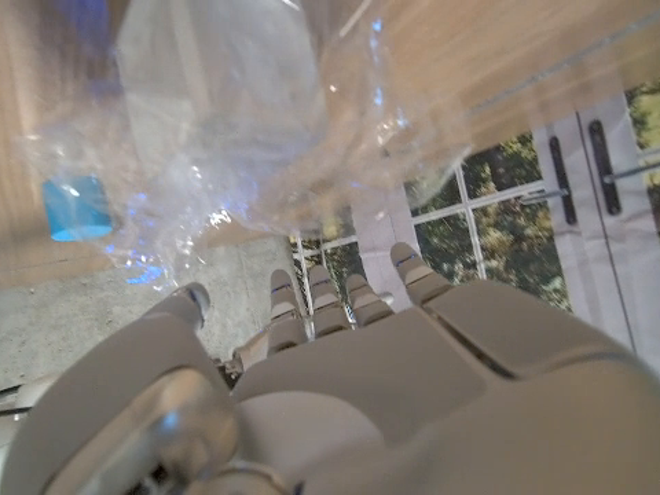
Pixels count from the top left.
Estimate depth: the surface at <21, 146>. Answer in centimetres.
14.4

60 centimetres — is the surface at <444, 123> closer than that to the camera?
Yes.

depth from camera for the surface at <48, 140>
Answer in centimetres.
14.8

